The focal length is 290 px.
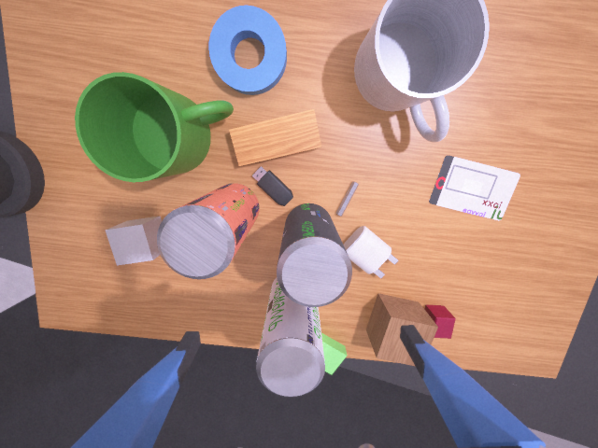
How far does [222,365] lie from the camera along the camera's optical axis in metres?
0.763

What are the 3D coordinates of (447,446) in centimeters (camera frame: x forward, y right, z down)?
(78.2, 39.7, 59.7)

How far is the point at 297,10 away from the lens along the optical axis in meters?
0.277

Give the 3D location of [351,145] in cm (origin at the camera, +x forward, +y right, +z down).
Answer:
(30.8, 5.6, -8.3)

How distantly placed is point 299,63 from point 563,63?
0.261 metres

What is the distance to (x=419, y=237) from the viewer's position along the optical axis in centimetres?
33.3

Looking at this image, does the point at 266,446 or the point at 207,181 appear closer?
the point at 207,181

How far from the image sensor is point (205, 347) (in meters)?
0.798

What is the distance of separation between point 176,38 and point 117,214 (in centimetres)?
19.4

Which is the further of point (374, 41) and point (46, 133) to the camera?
point (46, 133)

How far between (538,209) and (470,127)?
0.408 feet

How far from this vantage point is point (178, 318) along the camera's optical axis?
360 millimetres

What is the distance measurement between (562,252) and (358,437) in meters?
0.632

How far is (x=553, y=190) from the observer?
1.048ft

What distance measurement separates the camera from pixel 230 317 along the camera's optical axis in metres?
0.359

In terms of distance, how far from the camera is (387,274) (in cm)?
34.5
